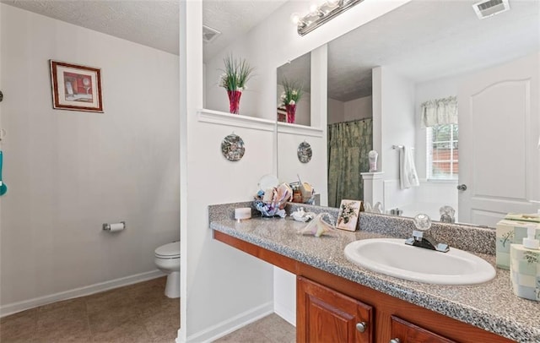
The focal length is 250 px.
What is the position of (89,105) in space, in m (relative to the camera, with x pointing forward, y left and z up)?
(2.41, 1.73, 0.64)

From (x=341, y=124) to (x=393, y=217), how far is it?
2.25ft

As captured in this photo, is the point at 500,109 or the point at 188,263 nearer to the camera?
the point at 500,109

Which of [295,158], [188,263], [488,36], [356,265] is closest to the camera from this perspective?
[356,265]

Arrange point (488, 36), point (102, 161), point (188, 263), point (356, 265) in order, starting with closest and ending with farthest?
point (356, 265) < point (488, 36) < point (188, 263) < point (102, 161)

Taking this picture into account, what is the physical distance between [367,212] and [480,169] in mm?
540

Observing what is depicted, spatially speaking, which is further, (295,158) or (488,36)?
(295,158)

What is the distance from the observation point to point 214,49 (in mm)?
2764

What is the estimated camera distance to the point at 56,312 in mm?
2068

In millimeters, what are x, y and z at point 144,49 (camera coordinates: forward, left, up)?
(2713, 1355, 1319)

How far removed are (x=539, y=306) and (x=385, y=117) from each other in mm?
1043

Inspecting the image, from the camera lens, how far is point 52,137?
7.36ft

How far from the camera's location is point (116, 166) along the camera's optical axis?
100 inches

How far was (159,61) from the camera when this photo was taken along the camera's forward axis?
281cm

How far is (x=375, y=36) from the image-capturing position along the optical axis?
1.47 metres

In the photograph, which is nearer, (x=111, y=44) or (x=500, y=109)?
(x=500, y=109)

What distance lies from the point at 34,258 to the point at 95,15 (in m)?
2.17

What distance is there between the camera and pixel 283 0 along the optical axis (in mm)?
2023

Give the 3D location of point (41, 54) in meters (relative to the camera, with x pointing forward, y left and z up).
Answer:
(2.19, 1.99, 1.02)

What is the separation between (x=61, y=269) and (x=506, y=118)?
3.30 meters

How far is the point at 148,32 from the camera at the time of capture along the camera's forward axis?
2.46 m

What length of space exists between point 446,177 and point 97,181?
111 inches

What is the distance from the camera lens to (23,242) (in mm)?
2111
